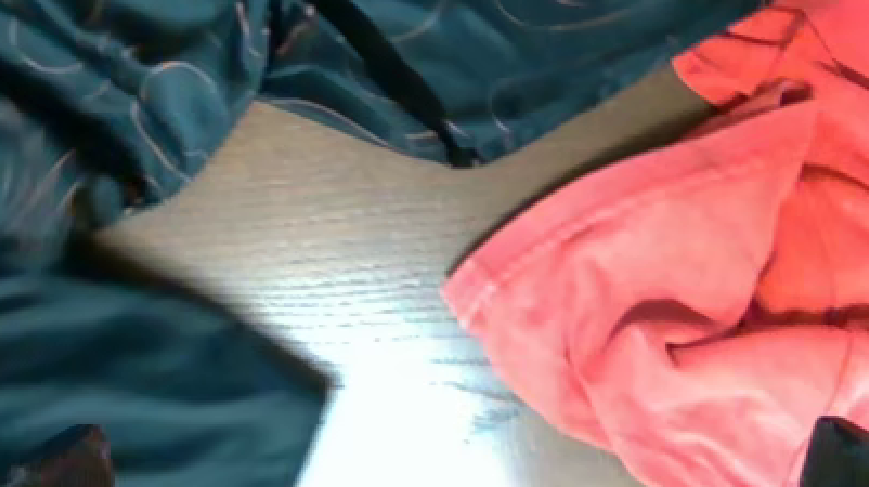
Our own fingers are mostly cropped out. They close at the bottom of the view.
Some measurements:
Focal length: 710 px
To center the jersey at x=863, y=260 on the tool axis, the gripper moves 15 cm to the right and 5 cm down.
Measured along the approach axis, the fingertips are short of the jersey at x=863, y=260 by 16 cm.
